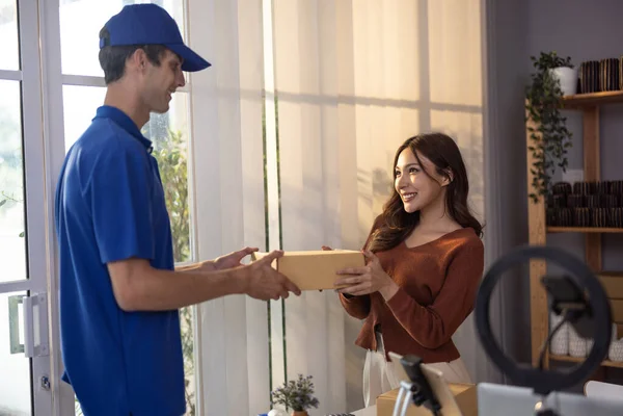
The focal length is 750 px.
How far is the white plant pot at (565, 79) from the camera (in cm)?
398.8
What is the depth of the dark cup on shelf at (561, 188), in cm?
405.9
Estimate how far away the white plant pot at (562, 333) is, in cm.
401.6
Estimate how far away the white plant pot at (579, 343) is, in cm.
393.2
